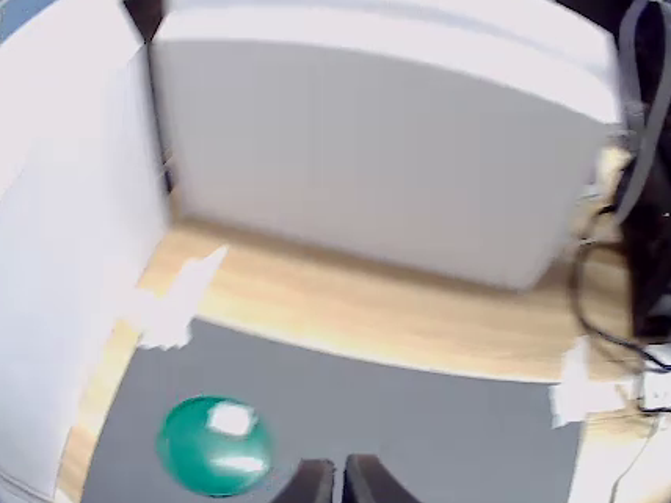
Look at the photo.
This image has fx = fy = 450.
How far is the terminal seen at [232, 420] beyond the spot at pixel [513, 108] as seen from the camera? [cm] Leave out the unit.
4.9
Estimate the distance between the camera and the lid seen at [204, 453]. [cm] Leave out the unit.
27.0
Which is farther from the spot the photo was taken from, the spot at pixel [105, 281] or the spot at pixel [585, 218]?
spot at pixel [585, 218]
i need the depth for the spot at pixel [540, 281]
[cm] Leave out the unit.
38.3
